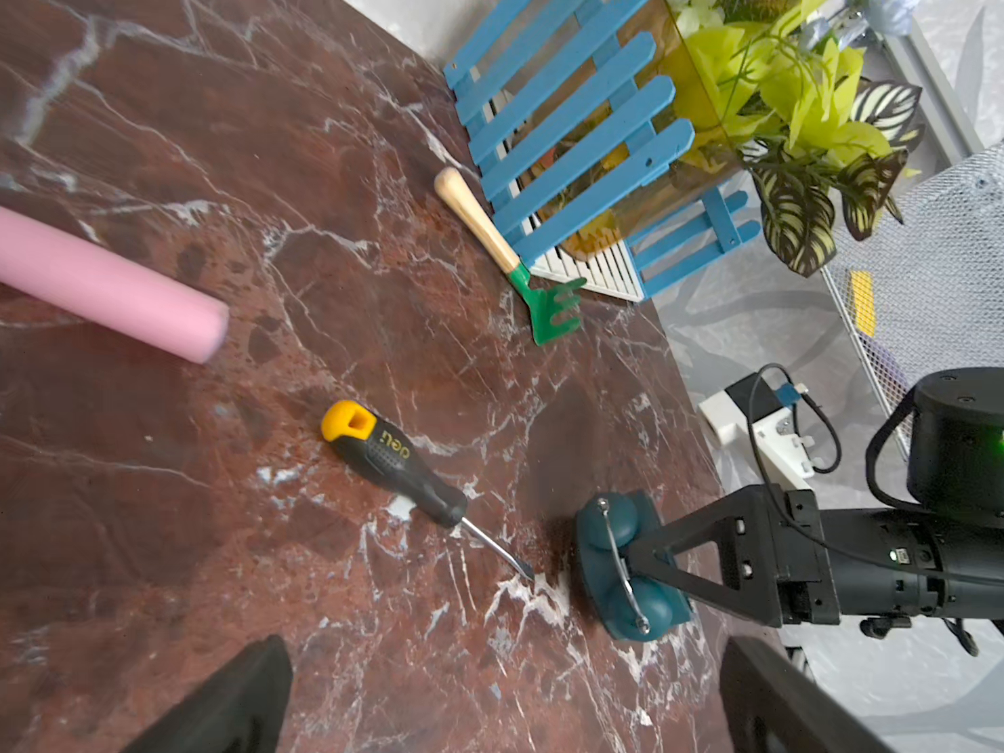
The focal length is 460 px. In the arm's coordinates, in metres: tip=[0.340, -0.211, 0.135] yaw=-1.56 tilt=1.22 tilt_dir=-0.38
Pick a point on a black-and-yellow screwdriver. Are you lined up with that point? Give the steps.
Black-and-yellow screwdriver: pixel (372, 444)
Going straight down, the gripper lands at: (257, 692)
Offset right in the image ≈ 0.015 m
Offset up in the image ≈ 0.092 m
Image right, in the arm's axes = (cos(yaw), sin(yaw)) = (cos(-1.56), sin(-1.56)) = (0.011, -1.000)
Image up, in the arm's axes = (-sin(yaw), cos(yaw)) = (1.000, 0.011)
Move = offset right * image right + offset up * image up = 0.015 * (0.011, -1.000) + 0.092 * (1.000, 0.011) = (0.092, -0.014) m
Target = tip + move = (0.340, -0.211) + (0.092, -0.014) = (0.432, -0.225) m
Length of the move = sqrt(0.092^2 + (-0.014)^2) = 0.093 m
Lined up (within 0.02 m)? 0.093 >= 0.02, so no
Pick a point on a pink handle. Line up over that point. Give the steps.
Pink handle: pixel (55, 266)
Going straight down, the gripper lands at: (257, 692)
Offset right in the image ≈ -0.106 m
Offset up in the image ≈ 0.108 m
Image right, in the arm's axes = (cos(yaw), sin(yaw)) = (cos(-1.56), sin(-1.56)) = (0.011, -1.000)
Image up, in the arm's axes = (-sin(yaw), cos(yaw)) = (1.000, 0.011)
Move = offset right * image right + offset up * image up = -0.106 * (0.011, -1.000) + 0.108 * (1.000, 0.011) = (0.107, 0.107) m
Target = tip + move = (0.340, -0.211) + (0.107, 0.107) = (0.447, -0.104) m
Length of the move = sqrt(0.107^2 + 0.107^2) = 0.151 m
Lined up before moving (within 0.02 m)? 0.151 >= 0.02, so no
